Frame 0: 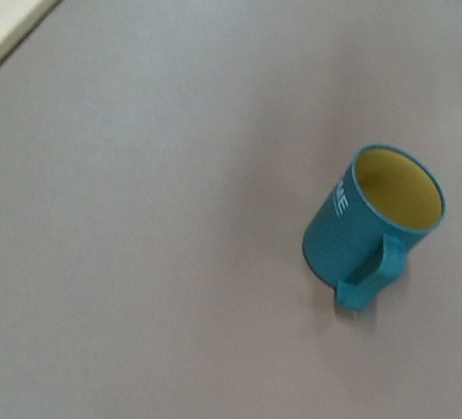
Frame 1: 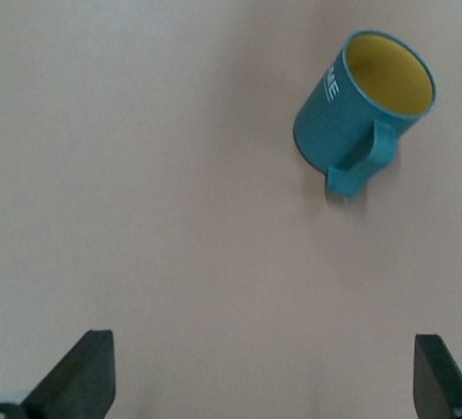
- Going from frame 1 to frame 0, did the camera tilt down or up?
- up
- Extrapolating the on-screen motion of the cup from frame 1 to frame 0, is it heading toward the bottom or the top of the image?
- the bottom
